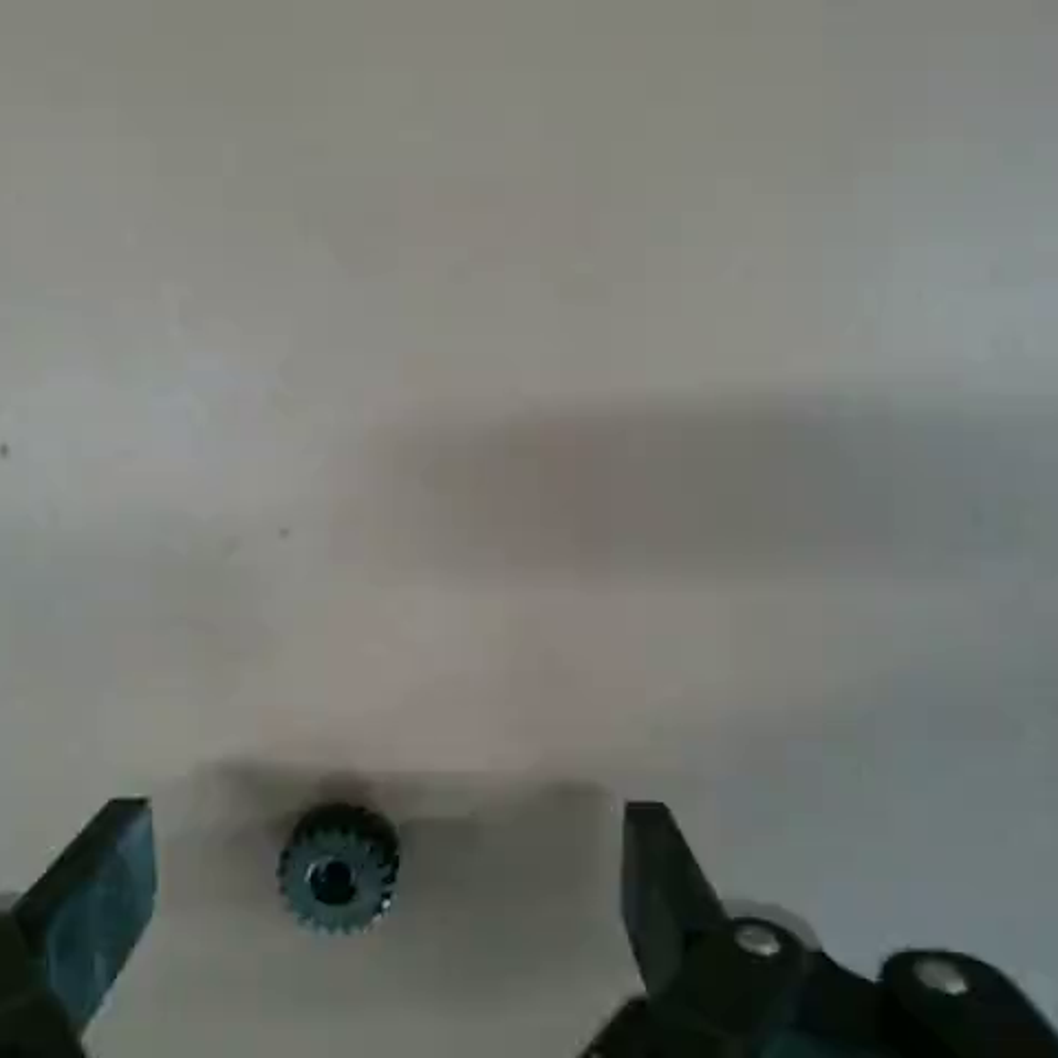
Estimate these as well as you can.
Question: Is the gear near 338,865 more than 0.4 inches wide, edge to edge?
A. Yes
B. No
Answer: A

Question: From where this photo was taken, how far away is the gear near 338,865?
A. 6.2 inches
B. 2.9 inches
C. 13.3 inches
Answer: A

